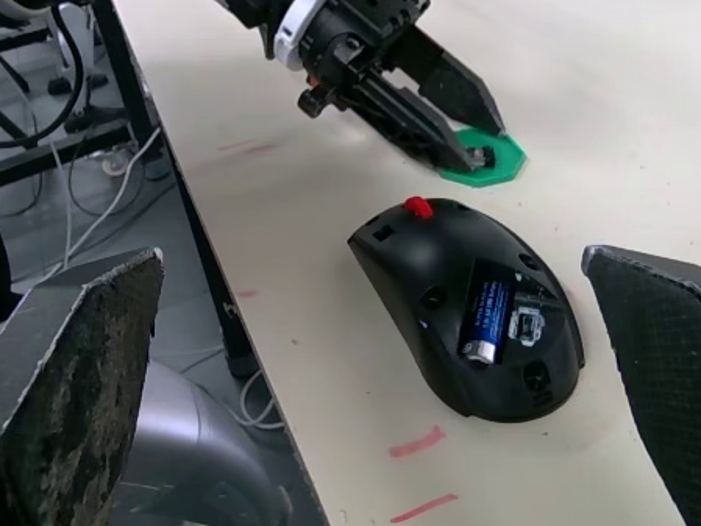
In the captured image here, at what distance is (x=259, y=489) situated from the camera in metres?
0.53

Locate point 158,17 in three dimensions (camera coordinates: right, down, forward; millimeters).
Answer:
(-161, -205, 486)

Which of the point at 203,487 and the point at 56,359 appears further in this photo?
the point at 203,487

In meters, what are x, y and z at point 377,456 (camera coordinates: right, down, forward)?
(0.008, 0.063, 0.204)

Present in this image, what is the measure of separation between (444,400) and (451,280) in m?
0.04

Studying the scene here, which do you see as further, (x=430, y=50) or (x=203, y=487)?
(x=203, y=487)

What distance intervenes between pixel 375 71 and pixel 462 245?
4.31 inches

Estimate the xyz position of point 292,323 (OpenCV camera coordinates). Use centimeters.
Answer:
(-2.4, 2.4, 24.8)

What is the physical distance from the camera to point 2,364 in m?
0.06

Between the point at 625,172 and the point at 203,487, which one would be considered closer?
the point at 625,172

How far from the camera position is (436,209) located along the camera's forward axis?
254 mm

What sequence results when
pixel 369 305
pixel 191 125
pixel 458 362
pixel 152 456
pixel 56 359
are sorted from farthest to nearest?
pixel 152 456, pixel 191 125, pixel 369 305, pixel 458 362, pixel 56 359

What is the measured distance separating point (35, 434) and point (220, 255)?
0.22m

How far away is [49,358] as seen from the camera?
0.06m

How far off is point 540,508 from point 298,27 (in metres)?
0.22

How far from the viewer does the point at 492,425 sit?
21.1cm

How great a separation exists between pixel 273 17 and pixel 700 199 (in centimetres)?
21.9

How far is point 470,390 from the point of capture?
8.23 inches

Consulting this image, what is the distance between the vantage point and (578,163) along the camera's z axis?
1.011 ft

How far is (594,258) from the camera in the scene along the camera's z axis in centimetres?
9.8

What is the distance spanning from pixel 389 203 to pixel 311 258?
50 millimetres

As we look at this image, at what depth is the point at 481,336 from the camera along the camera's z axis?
212 mm

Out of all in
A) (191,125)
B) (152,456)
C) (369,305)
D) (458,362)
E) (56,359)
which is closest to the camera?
(56,359)
